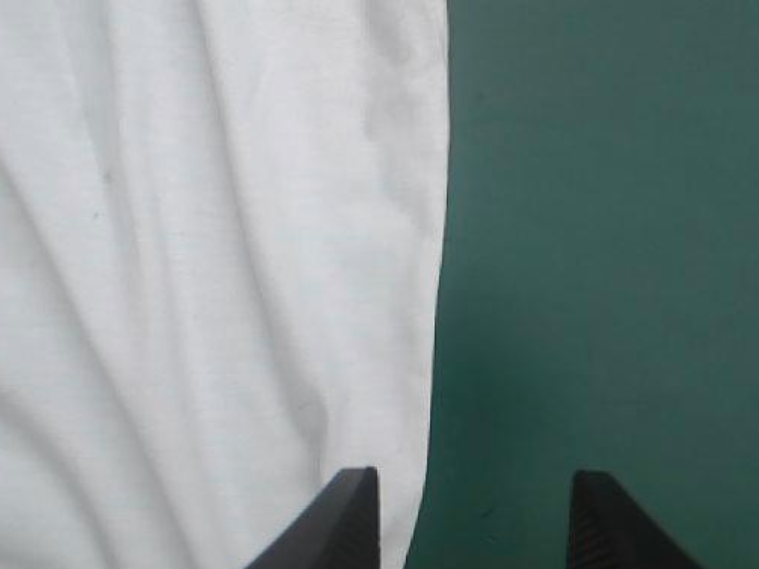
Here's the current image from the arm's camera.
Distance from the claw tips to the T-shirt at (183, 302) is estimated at 0.19 m.
